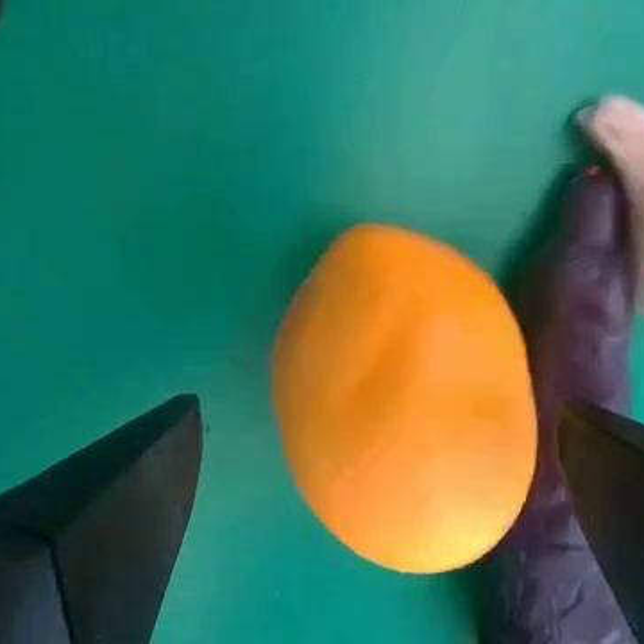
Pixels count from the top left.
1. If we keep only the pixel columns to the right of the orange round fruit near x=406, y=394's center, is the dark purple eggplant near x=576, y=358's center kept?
yes
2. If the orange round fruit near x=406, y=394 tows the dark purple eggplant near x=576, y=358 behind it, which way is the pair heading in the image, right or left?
left
